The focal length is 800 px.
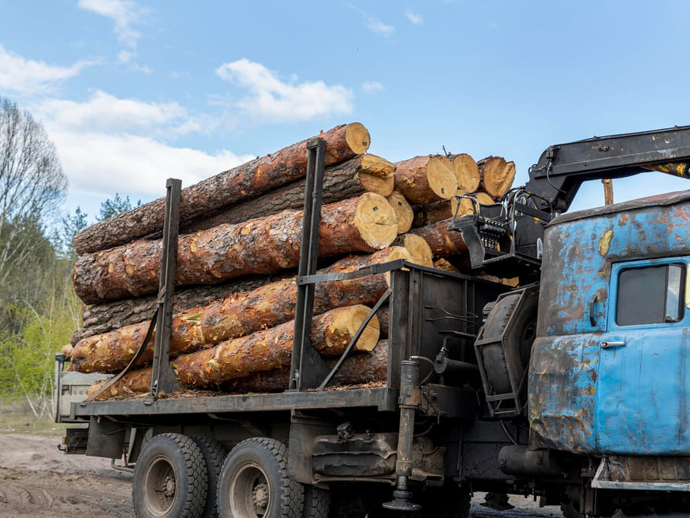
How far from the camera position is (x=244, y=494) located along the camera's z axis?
27.6 ft

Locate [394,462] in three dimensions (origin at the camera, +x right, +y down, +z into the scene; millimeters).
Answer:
(449, 1846, 7231)

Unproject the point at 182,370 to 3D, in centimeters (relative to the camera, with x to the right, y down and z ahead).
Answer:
(-198, 136, 974)

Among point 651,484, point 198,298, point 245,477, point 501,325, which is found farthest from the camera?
point 198,298

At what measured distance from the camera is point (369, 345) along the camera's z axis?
791 centimetres

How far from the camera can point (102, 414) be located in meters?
10.1

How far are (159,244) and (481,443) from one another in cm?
524

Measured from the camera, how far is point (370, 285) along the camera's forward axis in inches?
316

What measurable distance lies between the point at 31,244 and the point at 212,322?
114ft

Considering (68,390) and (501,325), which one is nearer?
(501,325)

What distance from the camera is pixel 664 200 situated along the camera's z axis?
612 cm

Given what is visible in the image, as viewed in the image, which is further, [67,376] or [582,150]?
[67,376]

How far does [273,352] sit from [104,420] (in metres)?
3.30

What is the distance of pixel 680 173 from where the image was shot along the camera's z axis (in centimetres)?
725

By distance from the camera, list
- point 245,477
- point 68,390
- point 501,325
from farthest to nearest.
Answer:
1. point 68,390
2. point 245,477
3. point 501,325

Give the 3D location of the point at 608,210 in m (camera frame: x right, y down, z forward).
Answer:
(2.15, -0.40, 6.45)

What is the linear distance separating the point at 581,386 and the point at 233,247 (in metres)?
4.73

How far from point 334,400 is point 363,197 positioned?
2.18 m

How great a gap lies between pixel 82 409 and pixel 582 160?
23.0 ft

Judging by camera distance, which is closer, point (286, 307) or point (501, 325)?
point (501, 325)

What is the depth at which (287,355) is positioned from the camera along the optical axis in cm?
848

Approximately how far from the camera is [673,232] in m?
5.98

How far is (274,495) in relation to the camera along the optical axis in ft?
25.8
